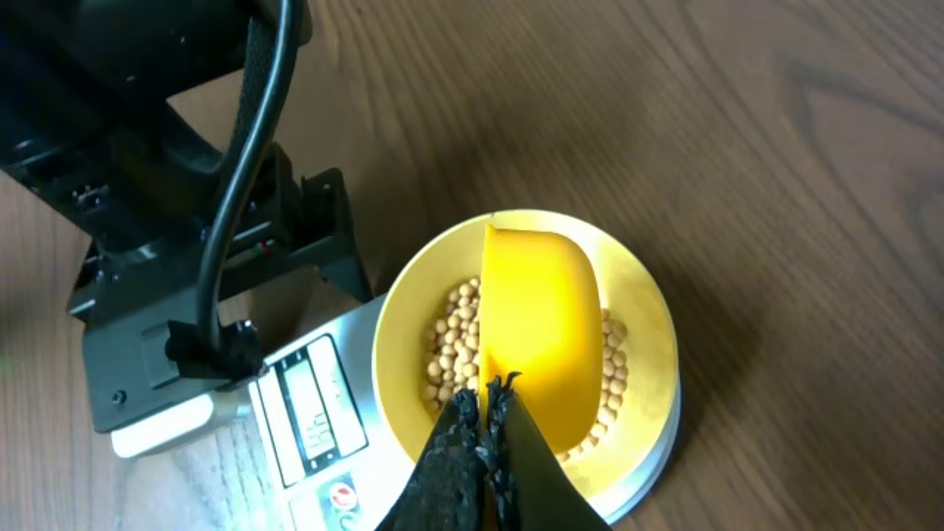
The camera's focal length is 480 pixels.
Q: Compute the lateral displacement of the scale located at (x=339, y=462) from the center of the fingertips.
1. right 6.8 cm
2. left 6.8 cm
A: 2.
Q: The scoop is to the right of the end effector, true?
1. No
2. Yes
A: 2.
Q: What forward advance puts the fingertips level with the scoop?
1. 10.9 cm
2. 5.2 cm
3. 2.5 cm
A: 3.
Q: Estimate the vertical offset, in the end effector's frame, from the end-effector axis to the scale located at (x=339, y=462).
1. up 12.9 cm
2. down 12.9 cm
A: 2.
